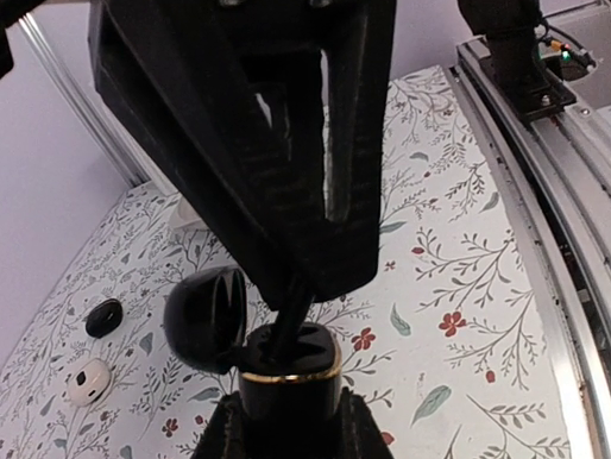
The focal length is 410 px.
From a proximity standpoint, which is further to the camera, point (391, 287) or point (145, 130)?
point (391, 287)

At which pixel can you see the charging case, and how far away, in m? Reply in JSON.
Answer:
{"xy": [289, 397], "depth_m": 0.072}

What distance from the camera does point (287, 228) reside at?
7.5 cm

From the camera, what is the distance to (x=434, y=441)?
0.646 ft

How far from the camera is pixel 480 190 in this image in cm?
33.2

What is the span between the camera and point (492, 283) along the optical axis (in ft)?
0.845

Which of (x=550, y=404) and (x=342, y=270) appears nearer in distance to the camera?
(x=342, y=270)

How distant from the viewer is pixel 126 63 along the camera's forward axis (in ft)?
0.271

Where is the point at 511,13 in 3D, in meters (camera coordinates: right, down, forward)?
(0.215, -0.217, 0.339)

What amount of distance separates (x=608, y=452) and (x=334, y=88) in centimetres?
20.9

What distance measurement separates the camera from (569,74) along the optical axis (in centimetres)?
38.4

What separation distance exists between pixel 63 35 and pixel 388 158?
28.14 inches

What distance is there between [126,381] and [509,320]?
1.109 ft

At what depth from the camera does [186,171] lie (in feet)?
0.291

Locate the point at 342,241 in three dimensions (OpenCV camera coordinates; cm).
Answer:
(0.7, 0.2, 8.0)

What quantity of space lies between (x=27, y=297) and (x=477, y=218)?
0.686m

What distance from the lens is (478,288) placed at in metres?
0.261

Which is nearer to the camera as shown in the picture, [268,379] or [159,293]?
[268,379]
